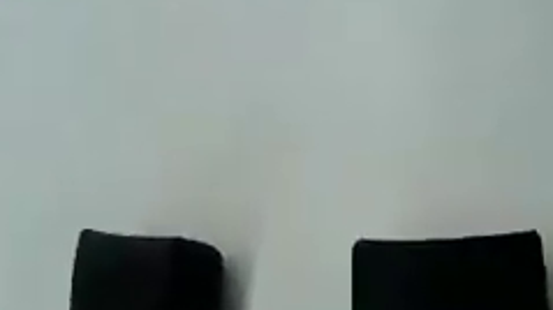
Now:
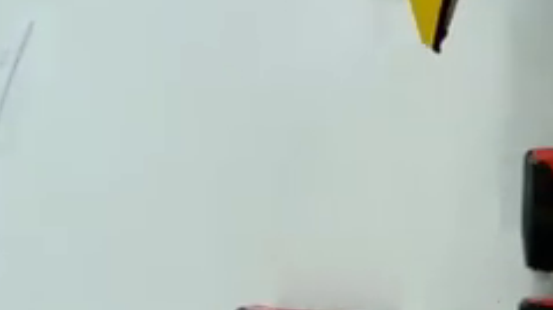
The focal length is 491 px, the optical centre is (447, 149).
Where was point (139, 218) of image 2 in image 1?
[31, 163]
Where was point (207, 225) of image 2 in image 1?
[85, 168]
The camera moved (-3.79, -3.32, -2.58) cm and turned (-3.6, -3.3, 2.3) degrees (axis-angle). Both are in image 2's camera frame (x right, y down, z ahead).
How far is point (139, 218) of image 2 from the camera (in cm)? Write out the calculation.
Match in image 1: (31, 163)
Lens distortion: too large to triangulate
Depth ≈ 22.2 cm
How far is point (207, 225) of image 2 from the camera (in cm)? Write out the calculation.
Match in image 1: (85, 168)
Lens distortion: too large to triangulate
Depth ≈ 21.4 cm
